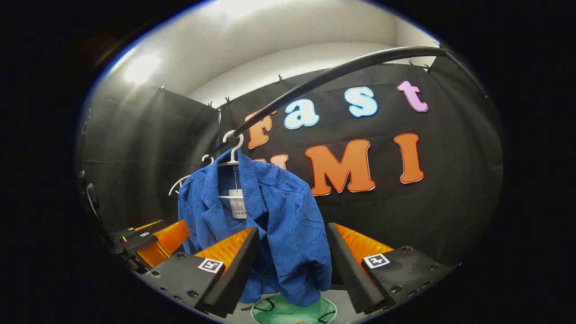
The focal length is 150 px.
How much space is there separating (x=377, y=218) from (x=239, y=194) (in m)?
0.731

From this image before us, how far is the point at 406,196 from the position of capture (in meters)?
0.588

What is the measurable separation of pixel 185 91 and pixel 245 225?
2.964m

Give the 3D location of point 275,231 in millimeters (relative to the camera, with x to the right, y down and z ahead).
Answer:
(-35, 177, 311)

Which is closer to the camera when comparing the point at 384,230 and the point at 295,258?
the point at 295,258

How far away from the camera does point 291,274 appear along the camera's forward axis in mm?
253

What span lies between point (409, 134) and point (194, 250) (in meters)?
1.201

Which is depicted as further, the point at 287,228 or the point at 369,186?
the point at 369,186

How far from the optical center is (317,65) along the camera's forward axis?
1.277 meters

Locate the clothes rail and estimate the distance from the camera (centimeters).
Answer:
(324, 76), 16.2 centimeters

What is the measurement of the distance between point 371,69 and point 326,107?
0.568 meters

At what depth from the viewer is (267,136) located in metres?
1.006

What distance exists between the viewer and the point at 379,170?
67.7 cm

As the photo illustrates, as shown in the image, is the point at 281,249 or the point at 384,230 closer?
the point at 281,249

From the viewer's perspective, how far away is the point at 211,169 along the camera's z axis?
0.346 metres

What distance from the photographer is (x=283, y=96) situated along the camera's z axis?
212 mm

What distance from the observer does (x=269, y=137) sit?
39.43 inches

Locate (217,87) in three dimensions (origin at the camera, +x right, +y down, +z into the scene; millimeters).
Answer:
(-1159, -1418, 1778)
